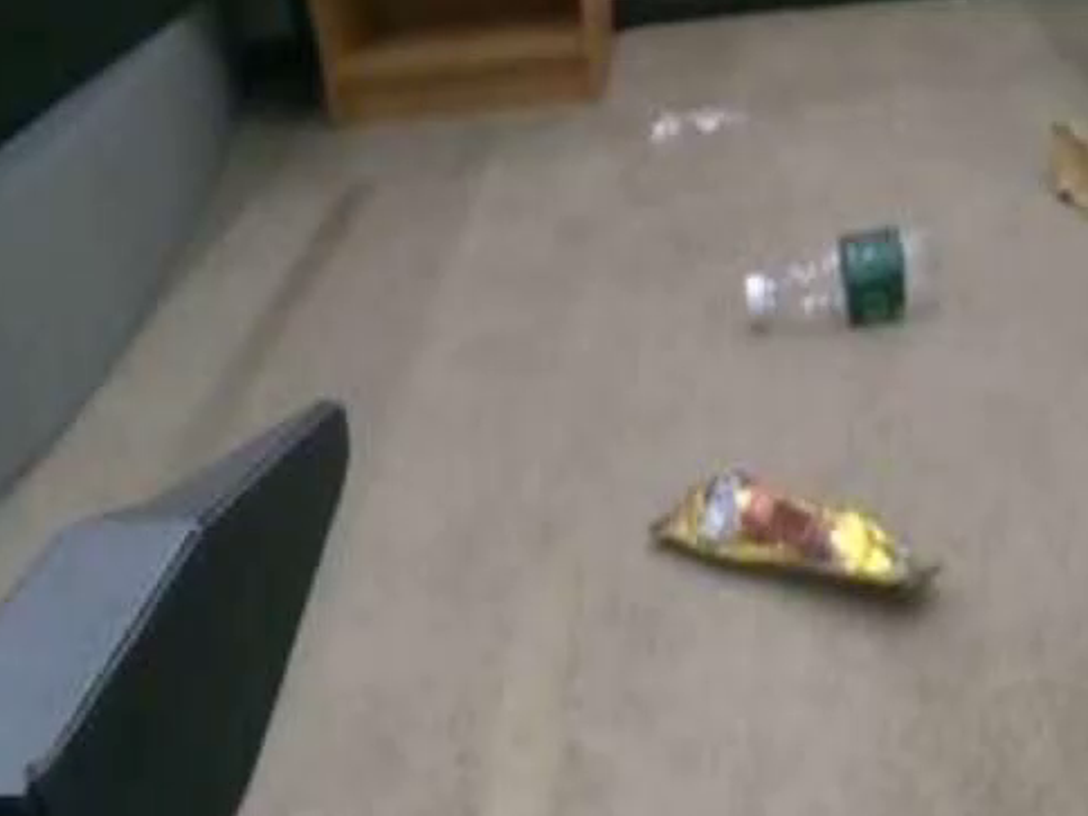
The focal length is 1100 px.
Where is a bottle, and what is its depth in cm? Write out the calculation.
Pixel: (866, 277)
Edges: (746, 295), (928, 269)
Span in the image = √((928 − 746)² + (295 − 269)²) = 184 px
Actual span ≈ 17.2 cm
Distance from the camera = focal length × actual span / span in the image = 1100 × 17.2 / 184 = 102.8 cm
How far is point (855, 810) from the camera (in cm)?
61.2
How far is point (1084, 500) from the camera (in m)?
0.806
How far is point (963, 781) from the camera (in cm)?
62.1
